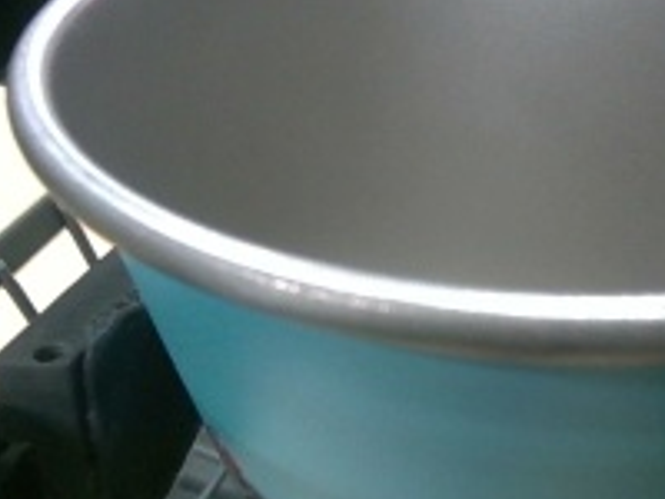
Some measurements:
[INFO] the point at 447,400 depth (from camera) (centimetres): 4.4
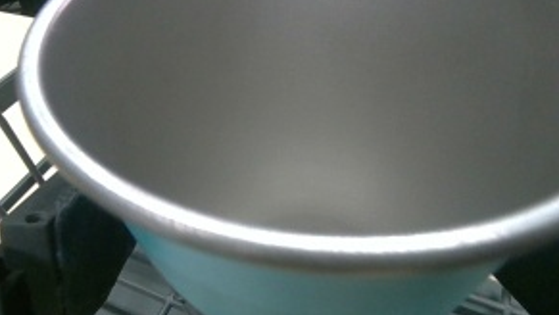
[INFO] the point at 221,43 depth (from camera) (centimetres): 9.6
